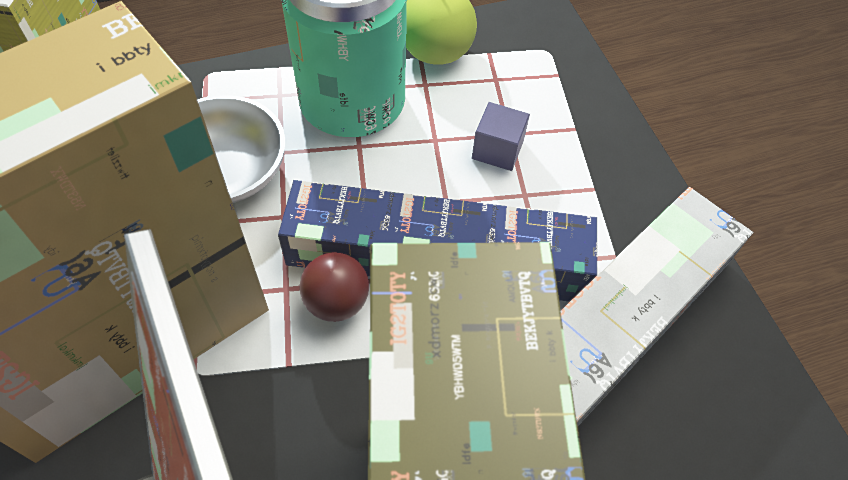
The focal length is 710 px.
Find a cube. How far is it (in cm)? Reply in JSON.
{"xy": [500, 136], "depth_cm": 49.6}
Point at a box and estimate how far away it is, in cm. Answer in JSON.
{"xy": [645, 294], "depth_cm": 42.4}
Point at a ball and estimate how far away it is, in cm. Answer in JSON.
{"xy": [334, 287], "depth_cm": 41.9}
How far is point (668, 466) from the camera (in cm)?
41.1
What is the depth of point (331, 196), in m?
0.455
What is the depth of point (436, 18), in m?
0.529
